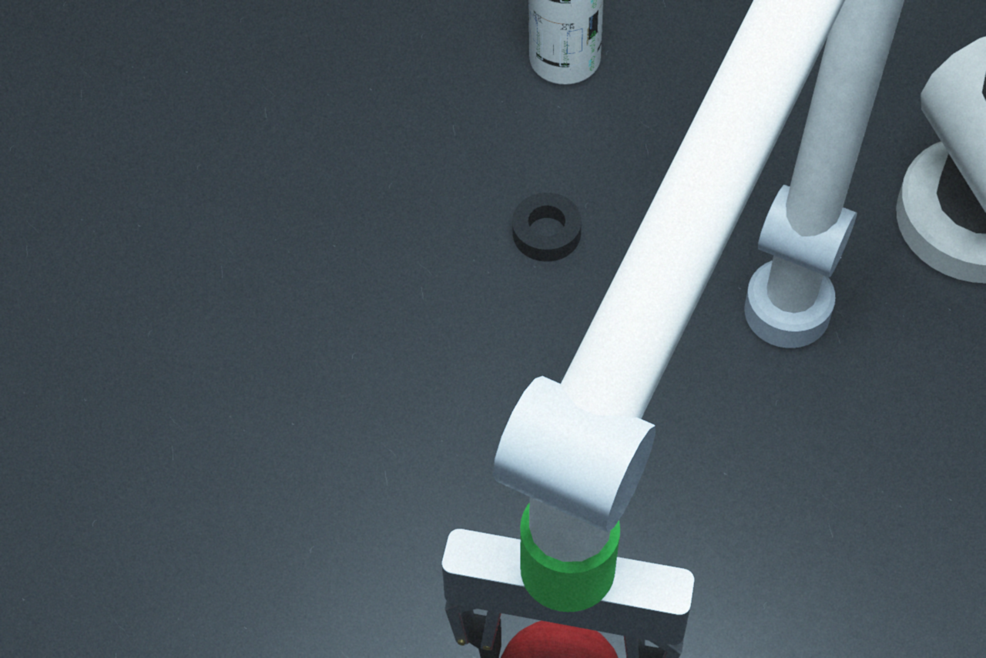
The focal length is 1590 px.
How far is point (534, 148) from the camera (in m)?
1.427
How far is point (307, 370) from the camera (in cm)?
131.7
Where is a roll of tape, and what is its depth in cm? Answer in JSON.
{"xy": [546, 243], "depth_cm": 135.1}
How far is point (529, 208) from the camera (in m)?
1.371
